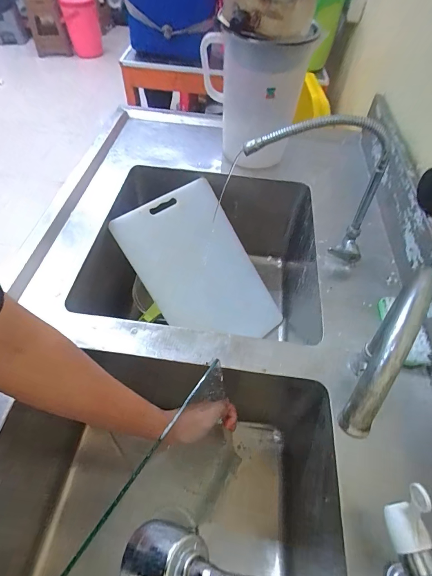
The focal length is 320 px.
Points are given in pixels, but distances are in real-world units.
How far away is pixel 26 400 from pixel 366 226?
2.334ft

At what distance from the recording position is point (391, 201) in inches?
26.78

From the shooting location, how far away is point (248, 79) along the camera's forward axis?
2.360 feet

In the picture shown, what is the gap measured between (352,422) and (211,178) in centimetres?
71.9

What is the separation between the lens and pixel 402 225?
62.5 centimetres

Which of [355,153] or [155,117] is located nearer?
[355,153]

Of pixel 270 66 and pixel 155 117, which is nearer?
pixel 270 66

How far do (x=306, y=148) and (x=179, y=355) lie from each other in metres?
0.713

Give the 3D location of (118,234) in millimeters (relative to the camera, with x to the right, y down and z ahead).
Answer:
(-221, -121, 716)

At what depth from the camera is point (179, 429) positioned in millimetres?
477

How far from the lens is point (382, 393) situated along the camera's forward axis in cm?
19.8

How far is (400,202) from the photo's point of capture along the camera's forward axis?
65.4 centimetres

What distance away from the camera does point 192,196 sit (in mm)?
793

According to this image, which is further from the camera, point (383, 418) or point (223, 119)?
point (223, 119)

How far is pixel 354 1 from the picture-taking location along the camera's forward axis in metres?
1.053

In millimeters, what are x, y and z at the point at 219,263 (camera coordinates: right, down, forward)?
(9, -61, 775)

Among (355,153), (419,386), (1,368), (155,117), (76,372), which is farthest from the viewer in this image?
(155,117)

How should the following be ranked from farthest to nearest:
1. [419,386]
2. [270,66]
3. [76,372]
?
[270,66] > [419,386] > [76,372]

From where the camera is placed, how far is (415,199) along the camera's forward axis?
58.3cm

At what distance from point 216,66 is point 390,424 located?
2.742 feet

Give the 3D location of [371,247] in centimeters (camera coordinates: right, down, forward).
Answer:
(33.6, -8.8, 68.4)

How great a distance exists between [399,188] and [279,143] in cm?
37.3

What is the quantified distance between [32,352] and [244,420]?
0.515m
